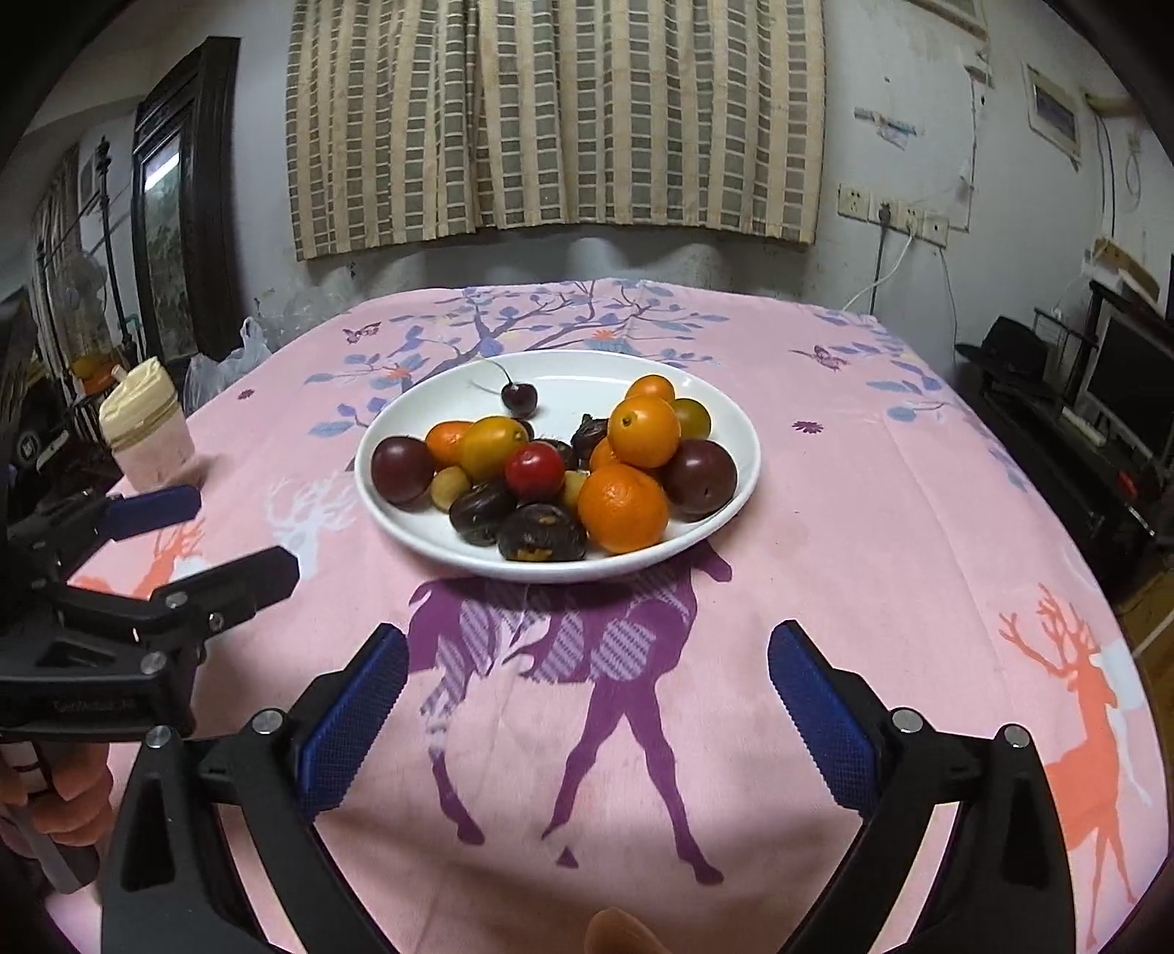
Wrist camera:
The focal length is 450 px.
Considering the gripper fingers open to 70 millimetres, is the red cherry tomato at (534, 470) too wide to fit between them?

No.

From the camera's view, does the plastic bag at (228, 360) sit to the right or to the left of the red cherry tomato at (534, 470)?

Left.

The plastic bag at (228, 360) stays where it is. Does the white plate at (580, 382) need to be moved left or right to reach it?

Left.

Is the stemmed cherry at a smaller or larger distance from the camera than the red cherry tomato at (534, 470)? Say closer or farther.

Farther.

